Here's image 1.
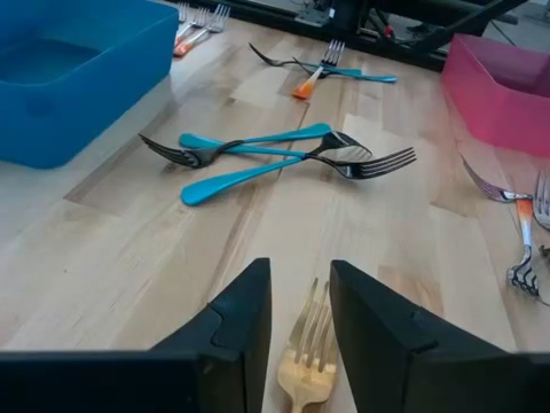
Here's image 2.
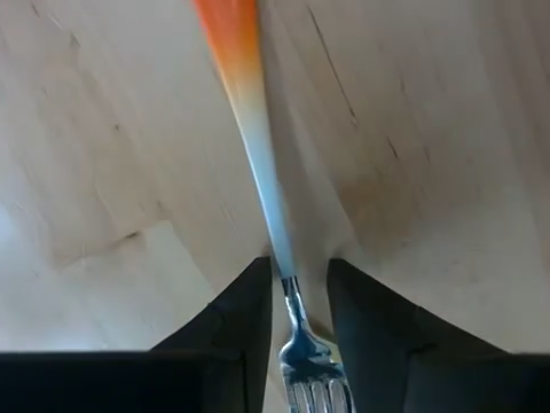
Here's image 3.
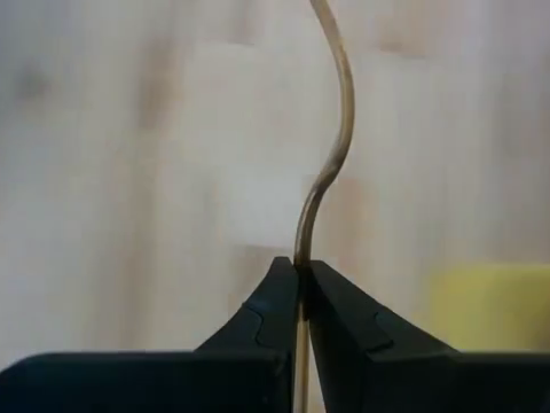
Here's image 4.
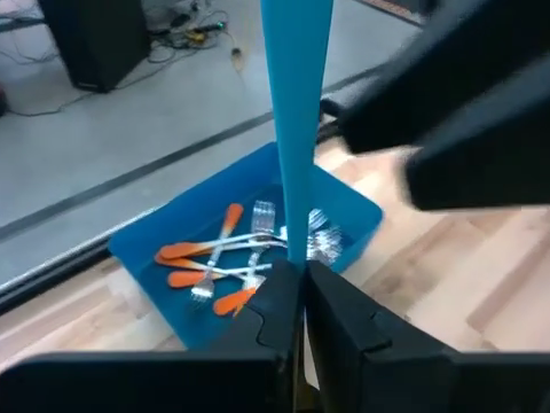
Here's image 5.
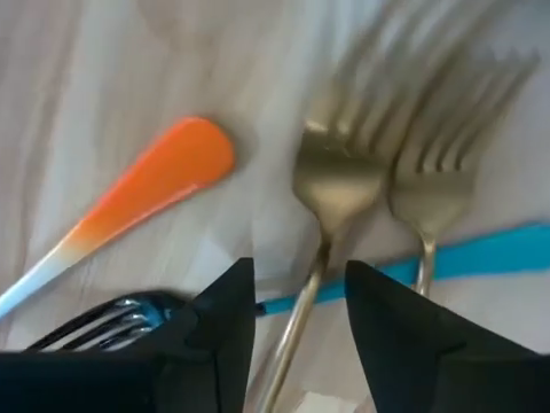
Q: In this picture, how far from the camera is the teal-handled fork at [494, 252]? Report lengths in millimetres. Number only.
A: 118
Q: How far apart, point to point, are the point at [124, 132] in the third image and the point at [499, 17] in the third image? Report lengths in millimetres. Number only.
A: 286
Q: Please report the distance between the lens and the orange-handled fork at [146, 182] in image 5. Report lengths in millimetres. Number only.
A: 95
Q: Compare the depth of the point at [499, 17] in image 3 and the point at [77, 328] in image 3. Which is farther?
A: point at [499, 17] in image 3
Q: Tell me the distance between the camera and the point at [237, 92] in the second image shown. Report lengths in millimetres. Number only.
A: 75
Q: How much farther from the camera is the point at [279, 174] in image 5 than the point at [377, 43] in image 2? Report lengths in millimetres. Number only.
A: 29
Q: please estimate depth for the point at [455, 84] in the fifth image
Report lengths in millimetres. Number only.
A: 92
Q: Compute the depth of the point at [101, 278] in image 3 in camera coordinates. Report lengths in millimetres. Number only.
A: 214
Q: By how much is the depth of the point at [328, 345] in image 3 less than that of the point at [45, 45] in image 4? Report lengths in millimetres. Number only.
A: 2506
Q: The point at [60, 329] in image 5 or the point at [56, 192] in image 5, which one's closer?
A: point at [56, 192] in image 5
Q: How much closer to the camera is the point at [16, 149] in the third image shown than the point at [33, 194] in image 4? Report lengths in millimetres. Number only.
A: 1534
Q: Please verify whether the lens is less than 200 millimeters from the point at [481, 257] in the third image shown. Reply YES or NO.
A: NO
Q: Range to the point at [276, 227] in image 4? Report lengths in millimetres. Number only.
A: 480
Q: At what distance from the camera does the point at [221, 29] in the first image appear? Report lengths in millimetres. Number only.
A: 610
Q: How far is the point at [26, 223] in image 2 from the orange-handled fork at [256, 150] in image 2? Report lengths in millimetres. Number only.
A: 61
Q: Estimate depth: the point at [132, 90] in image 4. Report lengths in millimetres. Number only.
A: 2375
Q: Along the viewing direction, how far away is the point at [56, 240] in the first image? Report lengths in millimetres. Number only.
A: 222
